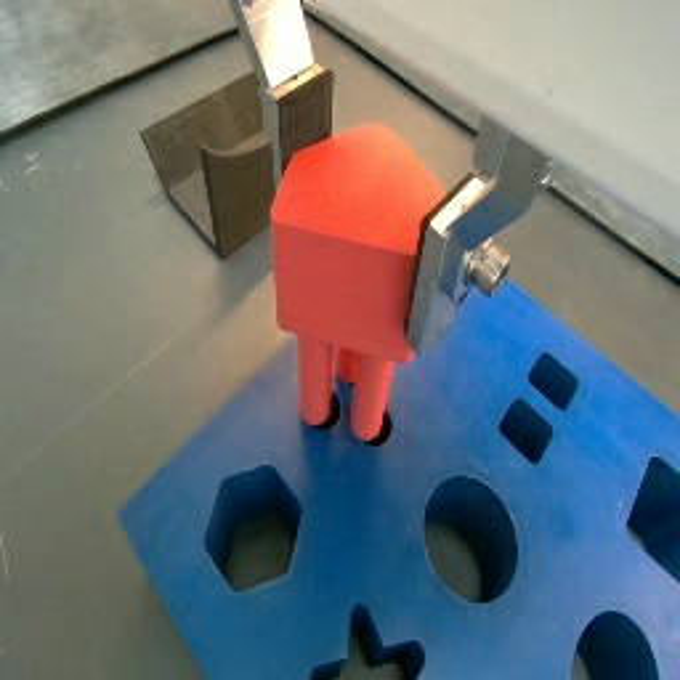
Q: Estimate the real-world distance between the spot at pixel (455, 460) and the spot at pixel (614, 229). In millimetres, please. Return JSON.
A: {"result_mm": 267}
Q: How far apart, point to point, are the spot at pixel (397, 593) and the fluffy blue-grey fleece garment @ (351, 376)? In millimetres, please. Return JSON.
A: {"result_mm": null}
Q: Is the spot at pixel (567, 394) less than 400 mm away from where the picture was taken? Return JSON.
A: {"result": true}
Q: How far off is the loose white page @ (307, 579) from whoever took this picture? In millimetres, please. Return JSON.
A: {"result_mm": null}
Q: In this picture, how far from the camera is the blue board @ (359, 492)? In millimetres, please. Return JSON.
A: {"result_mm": 193}
